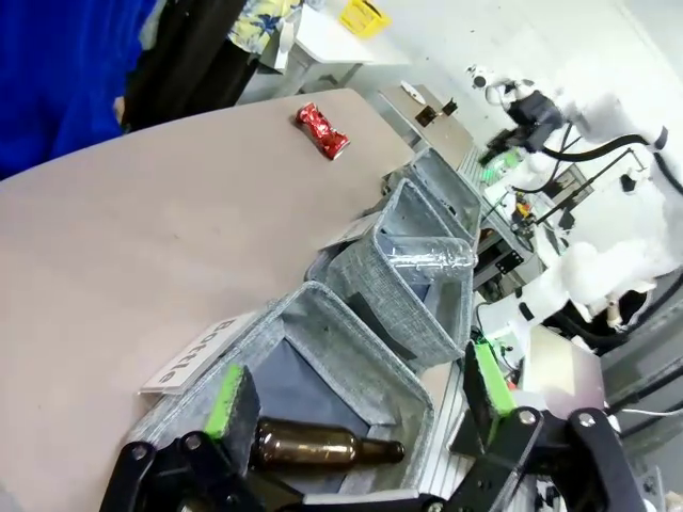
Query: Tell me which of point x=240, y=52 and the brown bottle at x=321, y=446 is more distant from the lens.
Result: Point x=240, y=52
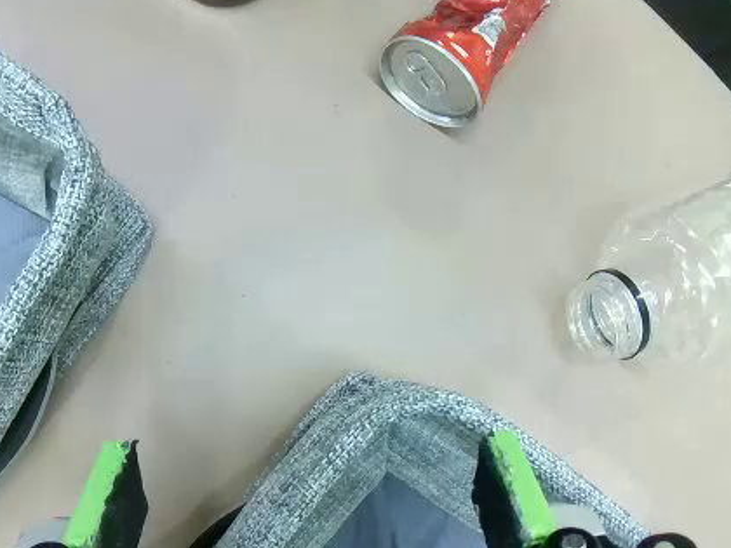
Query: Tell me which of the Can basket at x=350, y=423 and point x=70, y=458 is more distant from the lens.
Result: Point x=70, y=458
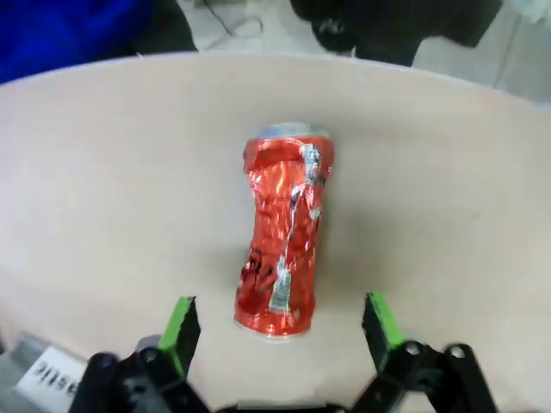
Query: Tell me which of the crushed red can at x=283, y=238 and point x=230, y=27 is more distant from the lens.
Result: Point x=230, y=27
